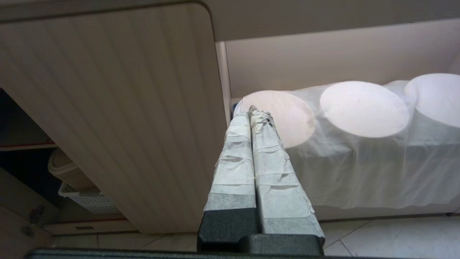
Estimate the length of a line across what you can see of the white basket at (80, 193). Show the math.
True size ≈ 22.8 cm
Edge pixels: (61, 183), (116, 213)
Apparent size = √((116 − 61)² + (213 − 183)²) = 63 px
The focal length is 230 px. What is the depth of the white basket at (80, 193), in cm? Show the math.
Depth = focal length × true size ÷ apparent size = 230 × 22.8 ÷ 63 = 83.2 cm
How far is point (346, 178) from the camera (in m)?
0.629
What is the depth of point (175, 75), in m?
0.398
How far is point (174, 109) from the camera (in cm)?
45.2
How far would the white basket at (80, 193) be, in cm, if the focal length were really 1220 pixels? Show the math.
Depth = focal length × true size ÷ apparent size = 1220 × 22.8 ÷ 63 = 441.5 cm
